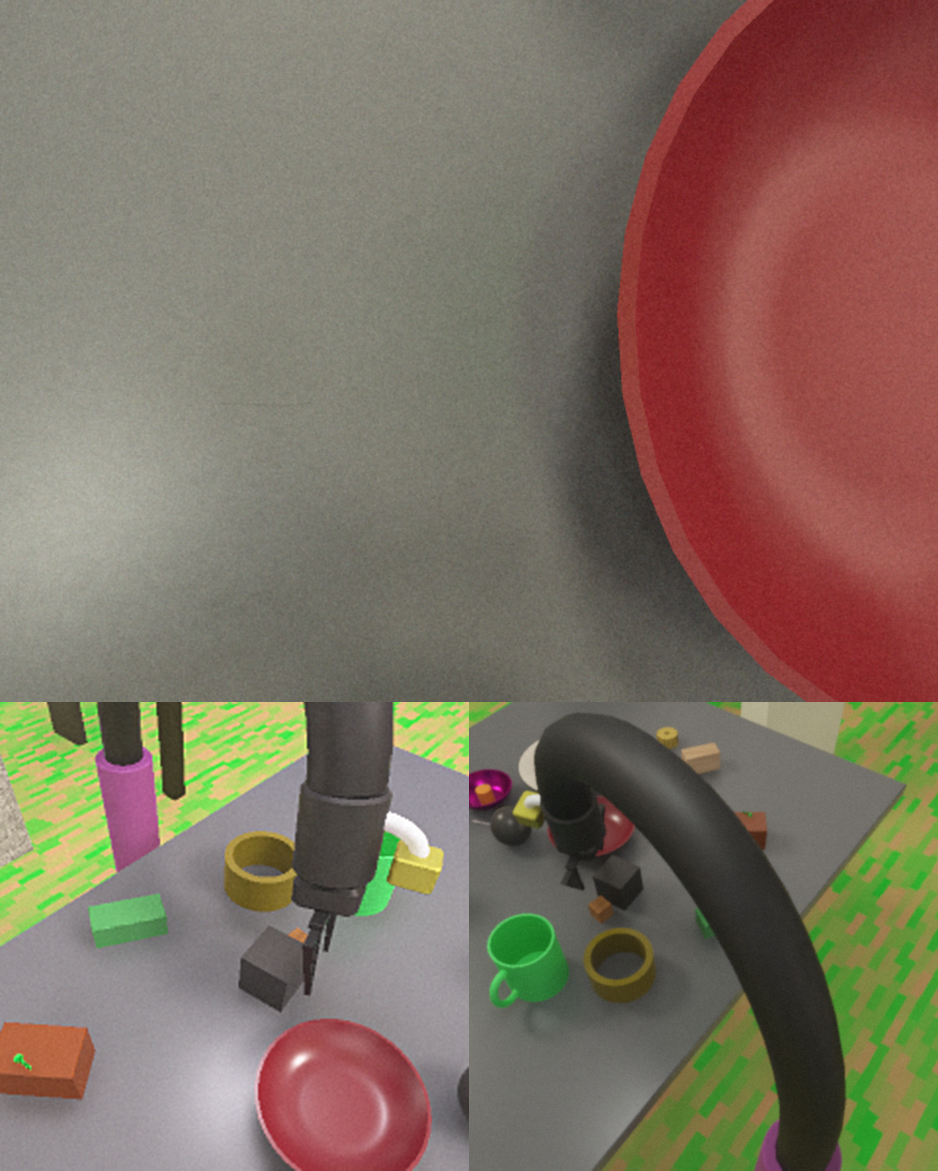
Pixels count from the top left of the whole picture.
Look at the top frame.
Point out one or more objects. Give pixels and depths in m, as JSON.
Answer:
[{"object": "bowl", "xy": [868, 344], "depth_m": 0.180}]

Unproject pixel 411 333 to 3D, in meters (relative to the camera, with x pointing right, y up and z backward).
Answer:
(-0.010, 0.003, -0.162)

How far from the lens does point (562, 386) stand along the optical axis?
0.169 m

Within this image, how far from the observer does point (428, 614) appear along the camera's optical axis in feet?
0.530

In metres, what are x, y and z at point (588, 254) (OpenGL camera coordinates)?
(0.023, 0.018, -0.171)

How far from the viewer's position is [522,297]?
16.8cm

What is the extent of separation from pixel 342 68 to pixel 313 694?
11.1cm

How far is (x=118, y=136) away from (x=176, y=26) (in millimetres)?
22

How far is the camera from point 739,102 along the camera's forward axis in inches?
6.38

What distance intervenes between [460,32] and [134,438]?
0.305 feet

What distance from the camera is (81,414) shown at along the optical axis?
0.489ft

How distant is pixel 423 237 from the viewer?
16.4 centimetres

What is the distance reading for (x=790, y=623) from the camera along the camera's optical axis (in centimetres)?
15.8

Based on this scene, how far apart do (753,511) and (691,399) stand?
0.081 feet

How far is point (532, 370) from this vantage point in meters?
0.168
